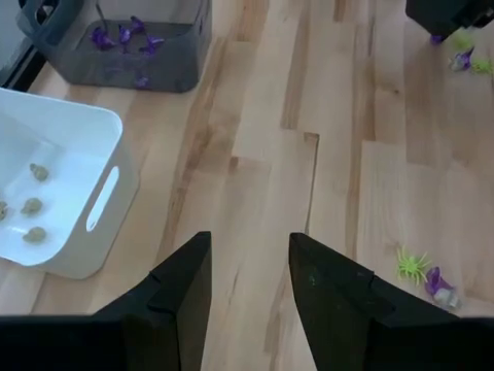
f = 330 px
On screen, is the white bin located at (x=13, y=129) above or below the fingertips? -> above
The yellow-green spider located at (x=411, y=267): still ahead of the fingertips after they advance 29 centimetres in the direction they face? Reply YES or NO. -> NO
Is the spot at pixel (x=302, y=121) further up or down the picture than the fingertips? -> up
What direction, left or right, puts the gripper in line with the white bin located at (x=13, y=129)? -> left
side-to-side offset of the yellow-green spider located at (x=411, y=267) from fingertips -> right 15.2 centimetres
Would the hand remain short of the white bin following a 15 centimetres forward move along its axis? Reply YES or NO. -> YES
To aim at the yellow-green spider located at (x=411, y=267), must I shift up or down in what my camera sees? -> down
